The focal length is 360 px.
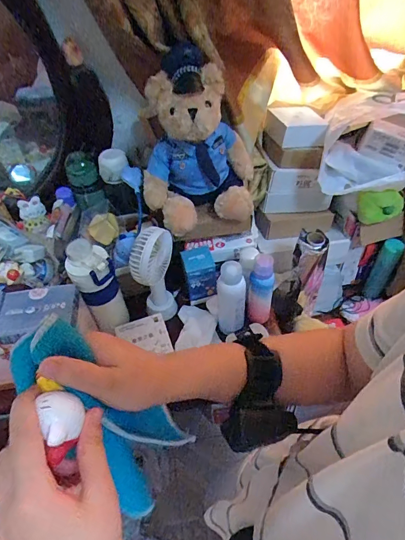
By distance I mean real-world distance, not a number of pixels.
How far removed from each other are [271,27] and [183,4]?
0.227 metres

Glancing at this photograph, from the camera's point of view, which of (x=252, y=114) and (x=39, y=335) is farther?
(x=252, y=114)

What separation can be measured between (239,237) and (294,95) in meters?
0.342

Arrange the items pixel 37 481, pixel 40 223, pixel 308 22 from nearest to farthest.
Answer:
pixel 37 481 < pixel 308 22 < pixel 40 223

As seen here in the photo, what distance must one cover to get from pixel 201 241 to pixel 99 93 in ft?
1.163

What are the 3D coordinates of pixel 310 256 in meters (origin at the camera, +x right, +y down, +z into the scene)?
(0.194, -0.024, 0.654)

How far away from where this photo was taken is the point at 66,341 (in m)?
0.267

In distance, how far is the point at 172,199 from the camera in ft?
2.030

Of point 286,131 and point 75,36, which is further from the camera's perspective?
point 286,131

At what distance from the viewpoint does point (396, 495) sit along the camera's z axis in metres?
0.185

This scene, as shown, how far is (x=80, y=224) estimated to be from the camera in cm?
76.2

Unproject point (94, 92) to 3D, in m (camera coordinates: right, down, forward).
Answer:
(-0.212, -0.349, 0.716)

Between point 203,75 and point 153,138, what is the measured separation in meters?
0.257

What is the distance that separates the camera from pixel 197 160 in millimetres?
613

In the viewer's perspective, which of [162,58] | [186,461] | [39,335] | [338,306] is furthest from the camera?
[338,306]

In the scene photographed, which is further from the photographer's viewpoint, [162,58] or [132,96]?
[132,96]

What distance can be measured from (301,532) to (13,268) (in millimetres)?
689

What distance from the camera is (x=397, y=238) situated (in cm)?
79.5

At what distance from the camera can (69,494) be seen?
22.1 centimetres

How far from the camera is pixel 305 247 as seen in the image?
670 mm

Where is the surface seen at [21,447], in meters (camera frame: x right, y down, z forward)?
(-0.112, 0.109, 0.224)

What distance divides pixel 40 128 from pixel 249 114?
26.38 inches

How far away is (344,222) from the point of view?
33.66 inches
